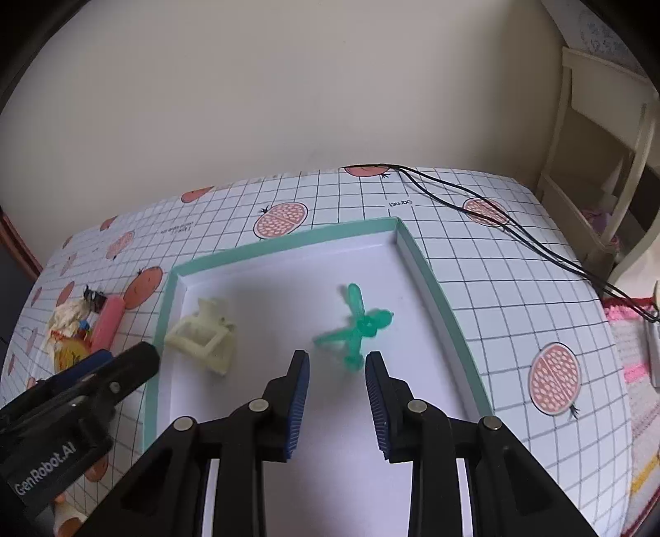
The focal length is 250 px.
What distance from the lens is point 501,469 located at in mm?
45

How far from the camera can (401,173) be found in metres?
0.334

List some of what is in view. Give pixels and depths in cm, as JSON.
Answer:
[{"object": "cloth", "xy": [515, 289], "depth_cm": 20.0}, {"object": "cream clip", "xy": [204, 336], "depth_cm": 17.2}, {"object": "teal-rimmed box", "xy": [425, 269], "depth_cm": 18.9}, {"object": "green clip", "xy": [359, 326], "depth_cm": 18.9}]

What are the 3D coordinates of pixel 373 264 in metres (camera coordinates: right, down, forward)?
(0.036, -0.025, 0.231)

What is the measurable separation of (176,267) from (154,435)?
0.523ft

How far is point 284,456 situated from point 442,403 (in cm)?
12.7

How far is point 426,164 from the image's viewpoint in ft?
1.233

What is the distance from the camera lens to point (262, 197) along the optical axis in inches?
13.02

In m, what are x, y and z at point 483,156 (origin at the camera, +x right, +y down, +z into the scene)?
(0.263, -0.239, 0.347)

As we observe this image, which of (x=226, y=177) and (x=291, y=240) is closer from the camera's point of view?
(x=291, y=240)

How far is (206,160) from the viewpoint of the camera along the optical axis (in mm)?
371

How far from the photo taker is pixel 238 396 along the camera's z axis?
0.552 feet

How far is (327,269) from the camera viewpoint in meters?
0.231

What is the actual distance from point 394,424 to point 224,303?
19.4 centimetres

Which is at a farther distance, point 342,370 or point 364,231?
point 364,231

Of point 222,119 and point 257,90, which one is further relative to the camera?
point 222,119

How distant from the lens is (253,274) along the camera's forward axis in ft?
0.777

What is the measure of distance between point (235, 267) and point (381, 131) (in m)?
0.305
